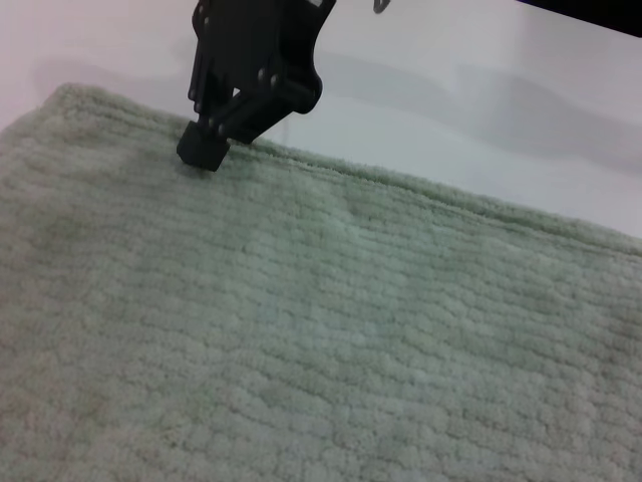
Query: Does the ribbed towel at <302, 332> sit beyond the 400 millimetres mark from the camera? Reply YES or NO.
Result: NO
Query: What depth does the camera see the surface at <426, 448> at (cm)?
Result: Approximately 22.4 centimetres.
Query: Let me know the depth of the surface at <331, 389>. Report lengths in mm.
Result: That's 235 millimetres.
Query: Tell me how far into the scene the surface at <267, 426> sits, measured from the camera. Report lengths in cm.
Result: About 21.9 centimetres from the camera.
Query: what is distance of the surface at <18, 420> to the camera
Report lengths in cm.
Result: I'd estimate 20.4 centimetres.
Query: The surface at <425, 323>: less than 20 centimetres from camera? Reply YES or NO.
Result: NO
